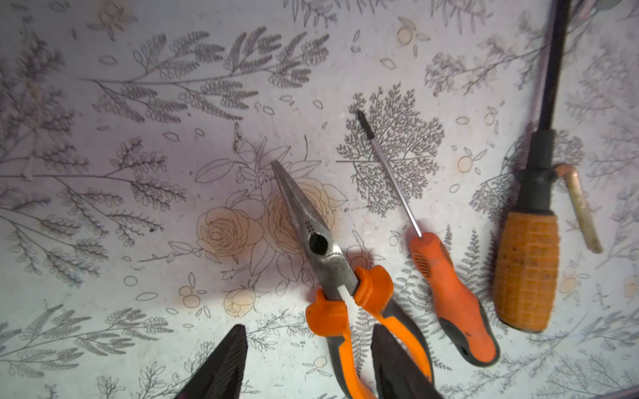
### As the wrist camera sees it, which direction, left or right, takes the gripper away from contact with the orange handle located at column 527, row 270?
left

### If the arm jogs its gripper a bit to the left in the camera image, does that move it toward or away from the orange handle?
away from

